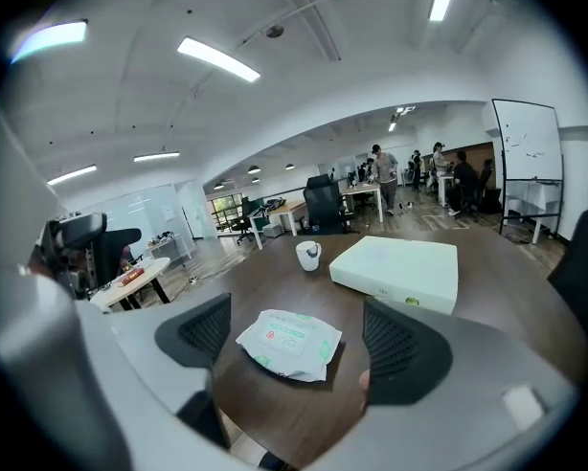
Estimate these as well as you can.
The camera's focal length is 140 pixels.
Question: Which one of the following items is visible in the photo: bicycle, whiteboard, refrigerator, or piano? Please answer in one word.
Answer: Whiteboard

Question: i need the depth for point column 249, row 210
Report lengths in metres.
Answer: 3.87

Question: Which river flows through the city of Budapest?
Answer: The Danube River flows through Budapest.

Question: Tell me which of point column 235, row 151 and the pack located at column 289, row 343 sits nearer to the lens.
Answer: pack located at column 289, row 343

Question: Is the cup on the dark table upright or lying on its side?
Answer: It is upright.

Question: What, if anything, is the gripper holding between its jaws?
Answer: Nothing; the gripper is open.

